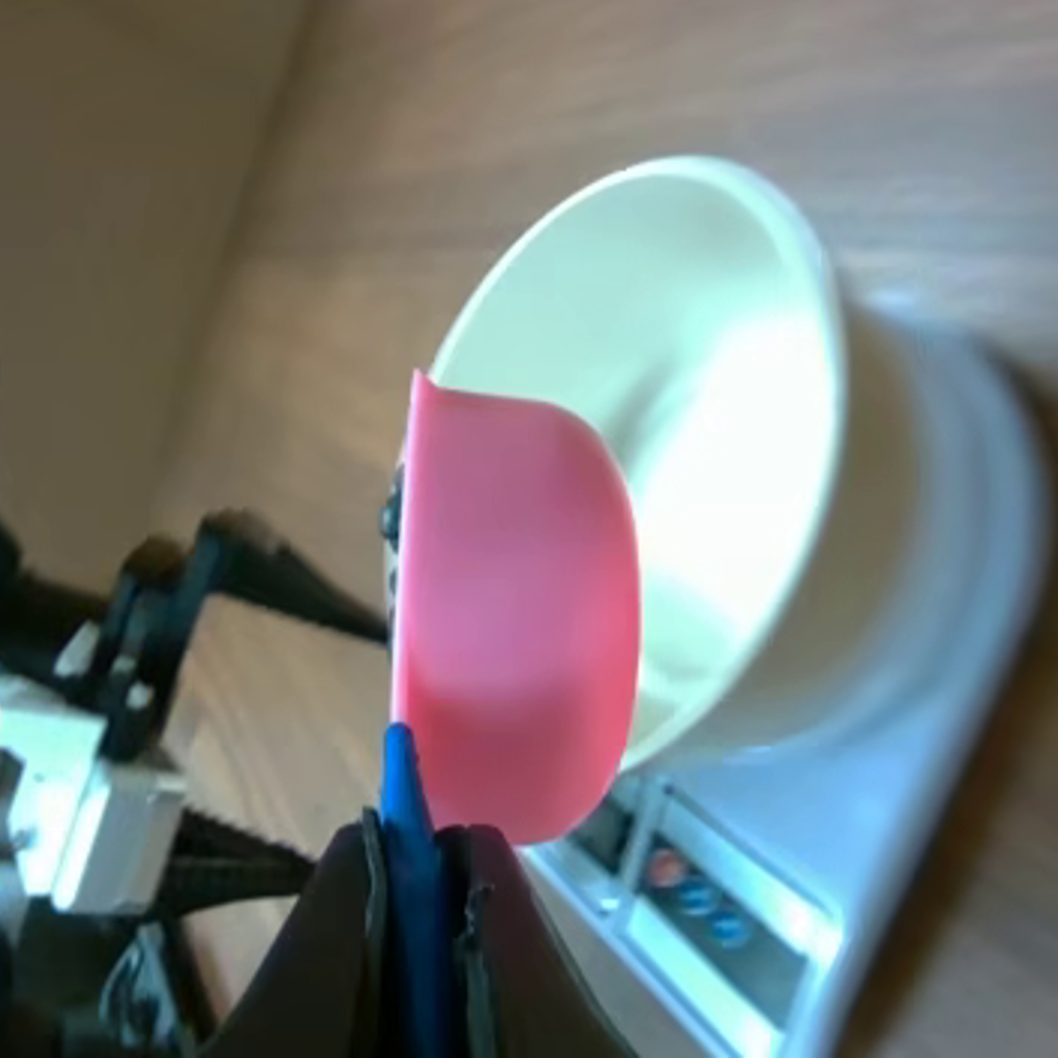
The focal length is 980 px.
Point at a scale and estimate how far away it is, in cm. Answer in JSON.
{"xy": [729, 873], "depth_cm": 28.2}
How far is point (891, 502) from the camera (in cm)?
22.7
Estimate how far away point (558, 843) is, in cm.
35.1
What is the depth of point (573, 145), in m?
0.48
